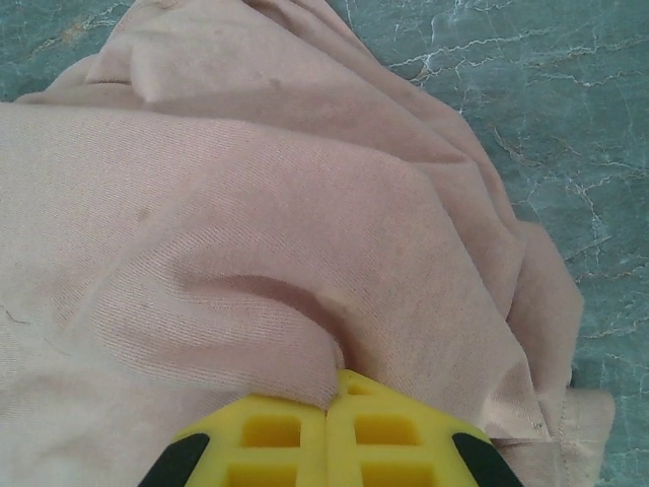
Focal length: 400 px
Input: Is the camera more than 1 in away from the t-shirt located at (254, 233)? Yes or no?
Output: yes
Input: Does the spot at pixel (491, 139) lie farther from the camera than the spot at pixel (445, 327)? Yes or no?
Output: yes
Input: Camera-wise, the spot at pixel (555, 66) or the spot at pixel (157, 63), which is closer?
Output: spot at pixel (157, 63)
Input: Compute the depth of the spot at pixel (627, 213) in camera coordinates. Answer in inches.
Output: 7.1
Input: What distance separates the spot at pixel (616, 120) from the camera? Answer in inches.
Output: 7.2
